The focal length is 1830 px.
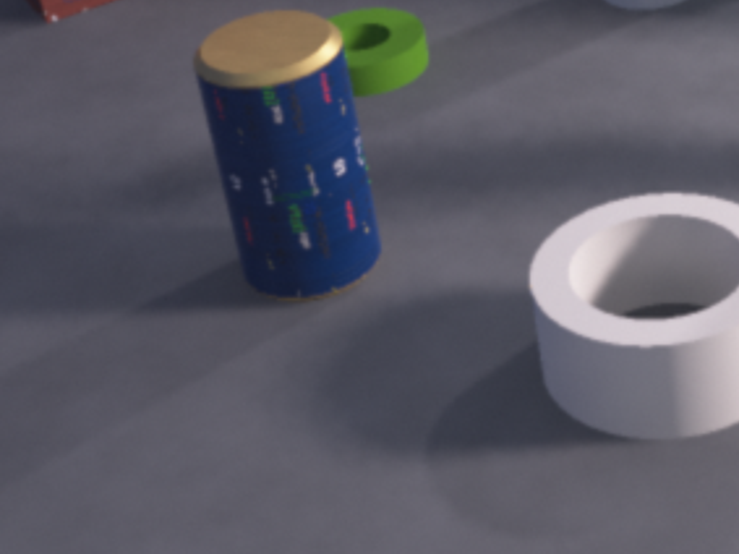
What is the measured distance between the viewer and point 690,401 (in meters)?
0.731

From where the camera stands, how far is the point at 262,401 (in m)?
0.810

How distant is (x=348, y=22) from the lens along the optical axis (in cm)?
105.2

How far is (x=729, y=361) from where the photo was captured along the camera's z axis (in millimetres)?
725

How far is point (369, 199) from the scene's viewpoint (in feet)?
2.822

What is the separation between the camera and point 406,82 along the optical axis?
1.021 metres

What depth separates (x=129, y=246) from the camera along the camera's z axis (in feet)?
3.048

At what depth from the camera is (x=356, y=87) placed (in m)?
1.014
